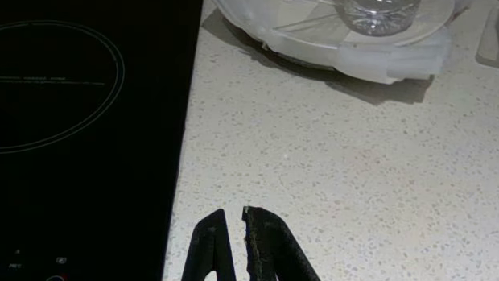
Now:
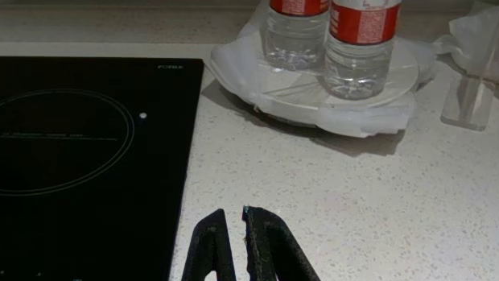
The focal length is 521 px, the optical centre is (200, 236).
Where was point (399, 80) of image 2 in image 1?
[432, 12]
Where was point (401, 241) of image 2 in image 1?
[429, 210]
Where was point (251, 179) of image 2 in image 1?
[259, 133]
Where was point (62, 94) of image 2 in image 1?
[41, 27]
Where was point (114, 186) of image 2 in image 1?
[102, 142]
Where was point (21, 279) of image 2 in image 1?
out of view
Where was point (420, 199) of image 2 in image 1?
[452, 158]
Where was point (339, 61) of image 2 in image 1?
out of view
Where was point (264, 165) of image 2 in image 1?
[274, 115]
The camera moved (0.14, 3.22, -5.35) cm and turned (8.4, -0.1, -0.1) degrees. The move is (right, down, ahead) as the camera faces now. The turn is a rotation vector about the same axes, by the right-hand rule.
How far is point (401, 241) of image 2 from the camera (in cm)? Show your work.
In image 1: (429, 210)
Lens distortion: small
With the camera's turn undone = (429, 210) rotated by (-8.4, 0.1, 0.1) degrees = (431, 287)
Disparity in y = 287 - 241 = 46 px
Pixels from centre = 287 - 236 = 51 px
Depth = (focal length · move down - pixels from centre · move ahead) / disparity = (521 · 3.22 - 51 · (-5.35)) / 46 = (1677.62 - (-272.85)) / 46 = 1950.47 / 46 = 42.4 cm
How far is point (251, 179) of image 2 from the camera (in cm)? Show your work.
In image 1: (259, 133)
Lens distortion: small
With the camera's turn undone = (259, 133) rotated by (-8.4, 0.1, 0.1) degrees = (259, 211)
Disparity in y = 211 - 179 = 32 px
Pixels from centre = 211 - 236 = -25 px
Depth = (focal length · move down - pixels from centre · move ahead) / disparity = (521 · 3.22 - (-25) · (-5.35)) / 32 = (1677.62 - 133.75) / 32 = 1543.87 / 32 = 48.2 cm
